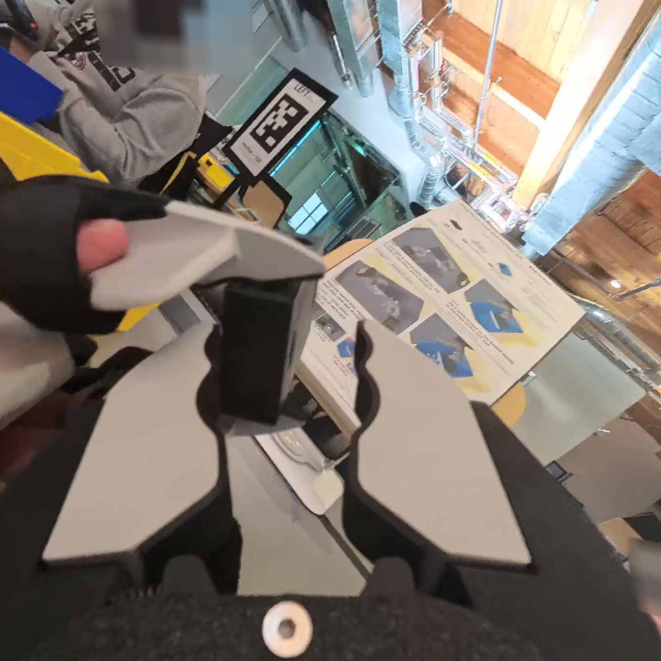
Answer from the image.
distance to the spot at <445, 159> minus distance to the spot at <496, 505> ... 522 centimeters
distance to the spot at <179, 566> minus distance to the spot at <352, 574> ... -42 centimeters
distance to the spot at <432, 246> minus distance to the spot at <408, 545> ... 59 centimeters
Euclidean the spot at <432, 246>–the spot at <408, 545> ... 62 centimeters
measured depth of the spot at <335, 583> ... 43 centimeters
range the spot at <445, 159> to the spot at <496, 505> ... 580 centimeters
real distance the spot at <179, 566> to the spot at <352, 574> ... 50 centimeters
